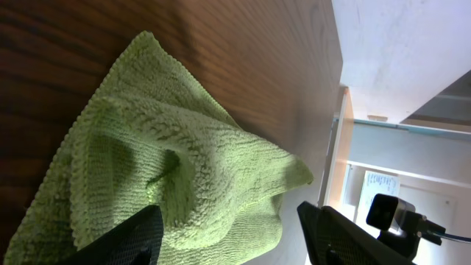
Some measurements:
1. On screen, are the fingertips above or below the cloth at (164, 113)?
Below.
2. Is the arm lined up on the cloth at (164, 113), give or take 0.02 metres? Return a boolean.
False
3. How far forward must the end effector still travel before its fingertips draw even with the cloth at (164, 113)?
17 millimetres.
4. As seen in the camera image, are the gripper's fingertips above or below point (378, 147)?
Below.
